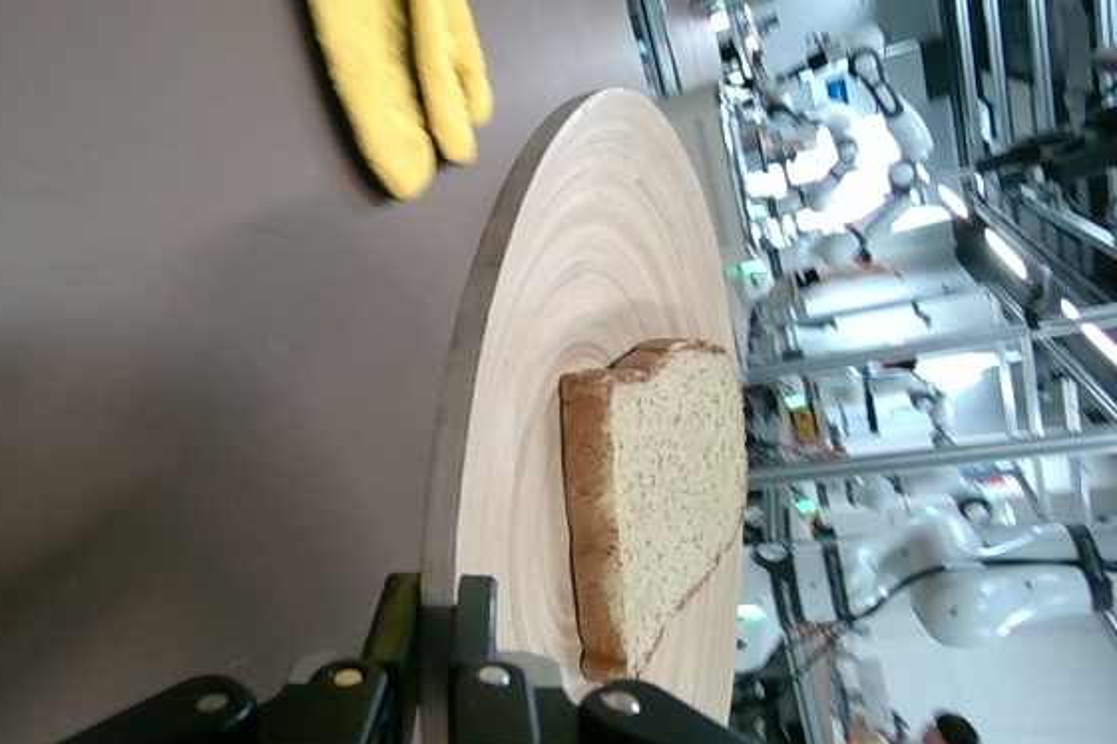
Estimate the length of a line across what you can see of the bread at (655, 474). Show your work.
Real span ≈ 10.9 cm
Edges: (648, 343), (664, 629)
Apparent span = √((664 − 648)² + (629 − 343)²) = 286 px
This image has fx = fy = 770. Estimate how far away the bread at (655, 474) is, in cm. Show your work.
Depth = focal length × real span ÷ apparent span = 770 × 10.9 ÷ 286 = 29.3 cm
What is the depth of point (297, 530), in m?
0.361
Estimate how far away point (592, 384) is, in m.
0.255
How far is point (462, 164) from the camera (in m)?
0.621
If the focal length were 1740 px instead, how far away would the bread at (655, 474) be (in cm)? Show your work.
Depth = focal length × real span ÷ apparent span = 1740 × 10.9 ÷ 286 = 66.3 cm
